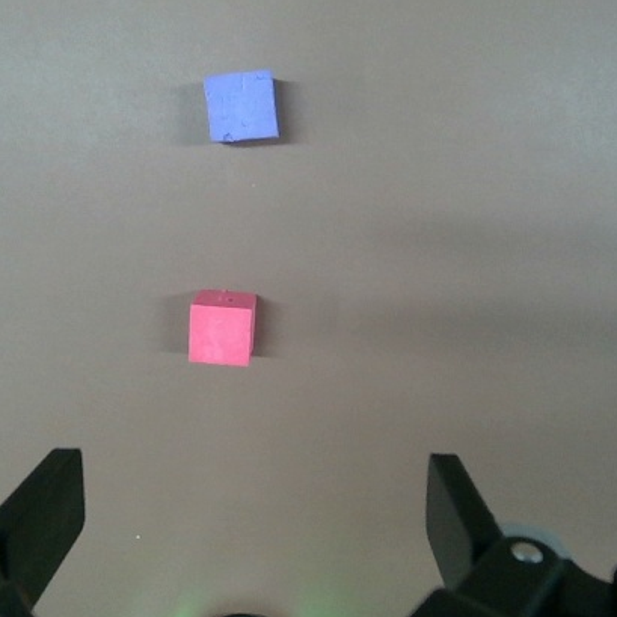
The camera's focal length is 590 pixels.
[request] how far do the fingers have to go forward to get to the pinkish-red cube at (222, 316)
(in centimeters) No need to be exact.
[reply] roughly 40 centimeters
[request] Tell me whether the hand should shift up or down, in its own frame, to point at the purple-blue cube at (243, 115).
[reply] up
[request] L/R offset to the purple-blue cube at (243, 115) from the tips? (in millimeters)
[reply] 35 millimeters to the left
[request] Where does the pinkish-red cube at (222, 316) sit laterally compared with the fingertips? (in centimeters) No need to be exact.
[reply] 6 centimeters to the left
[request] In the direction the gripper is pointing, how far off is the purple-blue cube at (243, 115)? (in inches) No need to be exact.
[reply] roughly 15 inches
